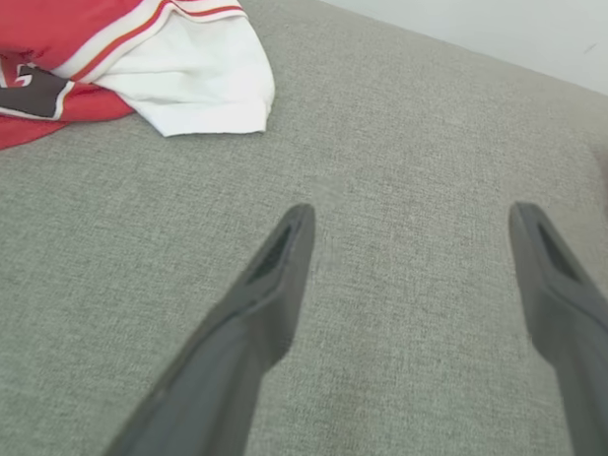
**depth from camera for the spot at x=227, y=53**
Roughly 31.9 cm

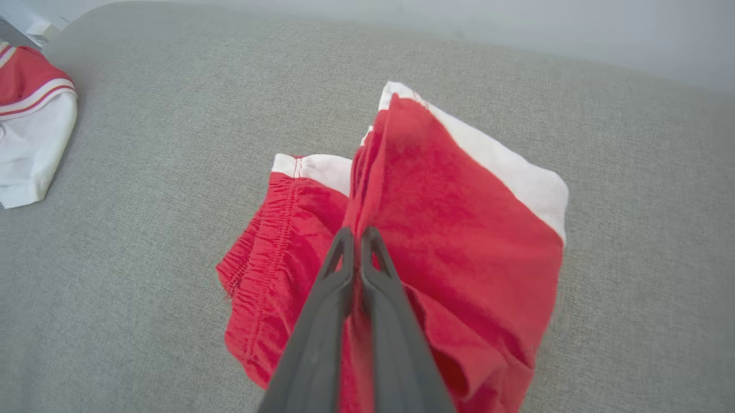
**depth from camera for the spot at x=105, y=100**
Roughly 28.2 cm

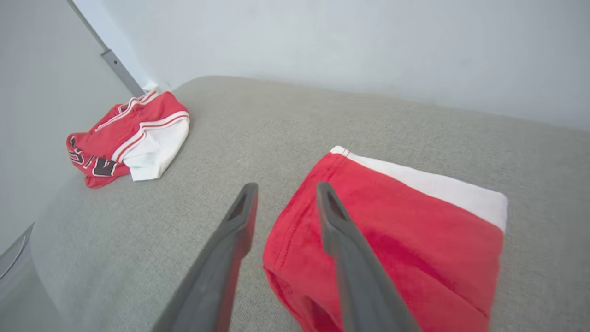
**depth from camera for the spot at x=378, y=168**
Roughly 25.5 cm

